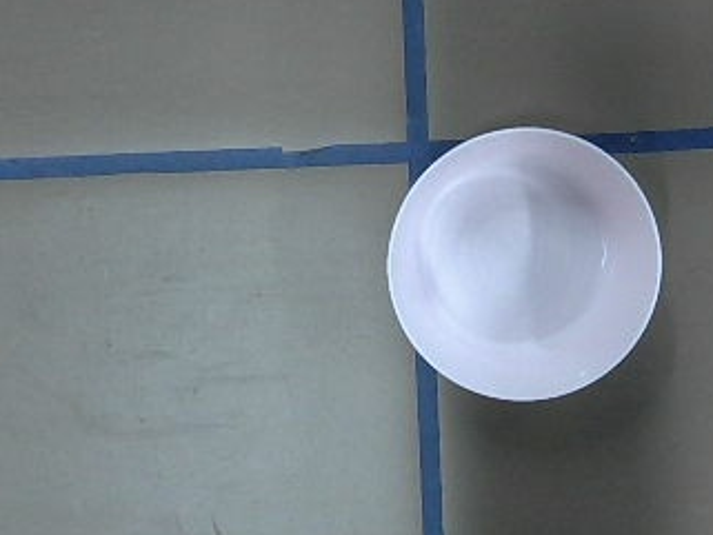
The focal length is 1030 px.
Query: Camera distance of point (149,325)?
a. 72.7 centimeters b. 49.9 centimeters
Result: b.
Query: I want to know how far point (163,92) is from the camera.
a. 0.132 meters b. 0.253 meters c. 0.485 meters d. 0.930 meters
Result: c.
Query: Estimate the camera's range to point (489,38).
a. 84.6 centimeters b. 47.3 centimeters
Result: b.
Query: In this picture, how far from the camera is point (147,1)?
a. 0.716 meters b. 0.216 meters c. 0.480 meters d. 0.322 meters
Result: c.
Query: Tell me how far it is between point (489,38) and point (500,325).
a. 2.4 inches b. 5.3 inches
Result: b.
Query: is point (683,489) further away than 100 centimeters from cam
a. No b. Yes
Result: a.
